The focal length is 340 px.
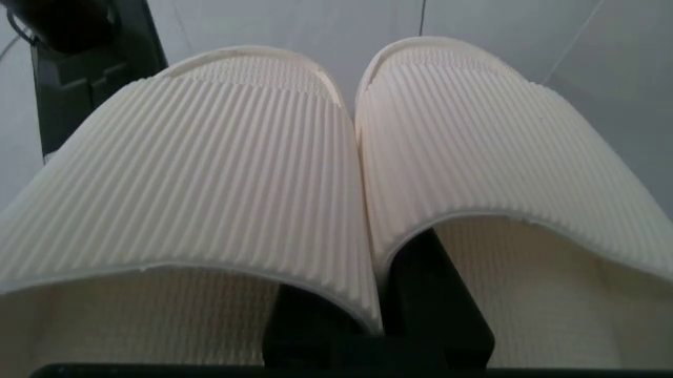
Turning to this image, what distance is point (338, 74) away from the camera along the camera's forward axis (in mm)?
703

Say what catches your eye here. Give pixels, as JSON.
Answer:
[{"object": "cream slippers", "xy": [210, 158]}]
